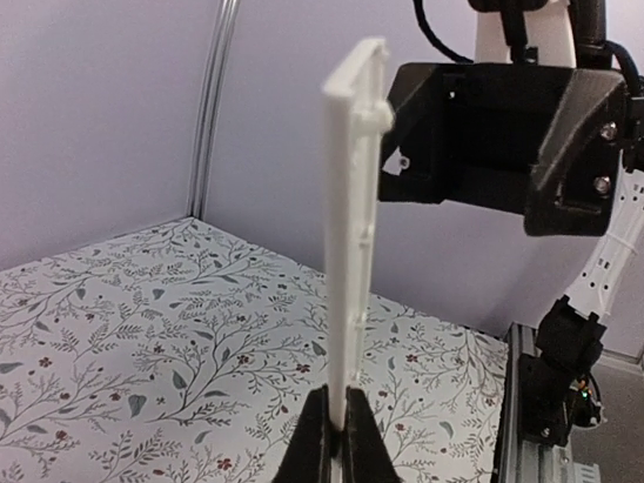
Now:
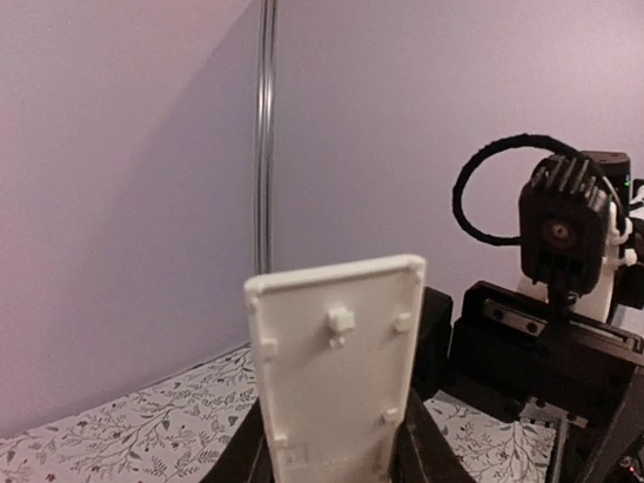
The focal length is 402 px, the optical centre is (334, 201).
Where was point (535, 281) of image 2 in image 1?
moved
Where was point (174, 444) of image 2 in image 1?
[89, 316]
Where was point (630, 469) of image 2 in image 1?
[588, 391]
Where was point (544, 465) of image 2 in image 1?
[502, 377]
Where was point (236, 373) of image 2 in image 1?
[164, 245]
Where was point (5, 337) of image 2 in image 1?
out of view
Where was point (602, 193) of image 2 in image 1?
moved
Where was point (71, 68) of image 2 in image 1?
out of view
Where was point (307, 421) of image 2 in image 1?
moved
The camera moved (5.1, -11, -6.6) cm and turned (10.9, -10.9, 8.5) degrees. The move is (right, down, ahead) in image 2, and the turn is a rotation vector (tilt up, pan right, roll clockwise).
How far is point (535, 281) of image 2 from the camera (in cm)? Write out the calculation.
Same point in image 1: it moved, so can't triangulate
Estimated depth ≈ 17.2 cm
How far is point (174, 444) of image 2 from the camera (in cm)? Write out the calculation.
Same point in image 1: (89, 316)
Lens distortion: too large to triangulate
Estimated depth ≈ 52.7 cm
